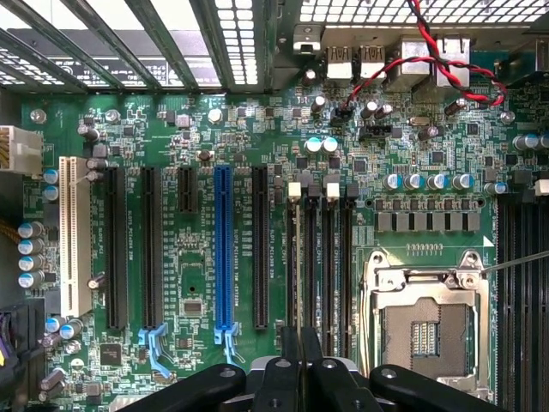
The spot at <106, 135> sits 19.3 cm from the camera.
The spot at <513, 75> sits 18.8 cm from the camera.
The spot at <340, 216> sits 19.5 cm from the camera.
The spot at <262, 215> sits 19.4 cm from the camera.
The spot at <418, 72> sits 17.0 cm from the camera.
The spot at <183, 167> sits 19.0 cm from the camera.
